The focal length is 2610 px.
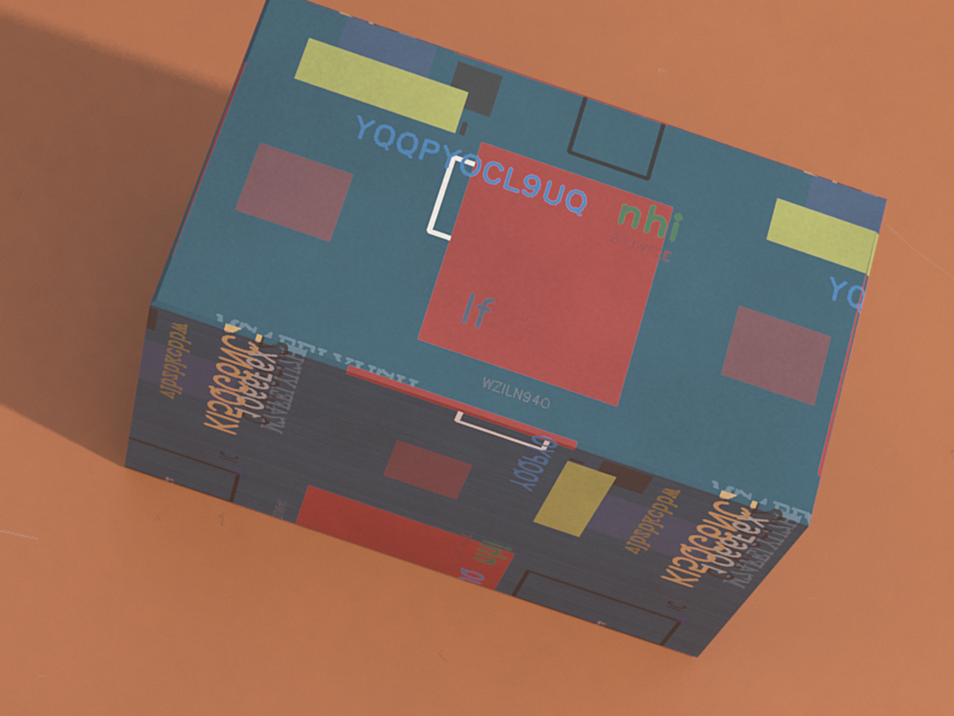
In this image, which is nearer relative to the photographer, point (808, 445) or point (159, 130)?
point (808, 445)

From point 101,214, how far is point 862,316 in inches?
6.32

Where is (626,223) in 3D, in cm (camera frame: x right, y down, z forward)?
(2.6, -2.4, 46.1)

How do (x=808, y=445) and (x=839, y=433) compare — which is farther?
(x=839, y=433)

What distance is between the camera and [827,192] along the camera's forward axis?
18.56 inches

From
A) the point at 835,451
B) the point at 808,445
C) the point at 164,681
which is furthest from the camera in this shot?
the point at 835,451

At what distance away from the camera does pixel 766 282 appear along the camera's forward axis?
46.2 centimetres

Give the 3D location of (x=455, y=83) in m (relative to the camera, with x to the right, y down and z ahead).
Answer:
(-0.004, -0.049, 0.467)

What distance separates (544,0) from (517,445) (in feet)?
0.499

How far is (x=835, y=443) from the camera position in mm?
537

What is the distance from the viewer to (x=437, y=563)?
50.6cm

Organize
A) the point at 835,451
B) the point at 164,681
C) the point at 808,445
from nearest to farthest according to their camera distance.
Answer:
the point at 808,445, the point at 164,681, the point at 835,451

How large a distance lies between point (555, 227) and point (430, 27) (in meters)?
0.115

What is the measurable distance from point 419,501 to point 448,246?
54 mm

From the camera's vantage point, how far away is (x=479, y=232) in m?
0.455

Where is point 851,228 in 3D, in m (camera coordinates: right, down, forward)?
(0.067, -0.023, 0.469)

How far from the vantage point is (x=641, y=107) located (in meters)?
0.562

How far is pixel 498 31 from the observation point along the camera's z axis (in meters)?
0.563

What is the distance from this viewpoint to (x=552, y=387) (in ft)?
1.462

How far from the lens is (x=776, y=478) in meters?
0.446

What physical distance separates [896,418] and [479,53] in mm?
118

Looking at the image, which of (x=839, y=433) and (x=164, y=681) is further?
(x=839, y=433)

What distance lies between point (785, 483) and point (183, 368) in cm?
10.7
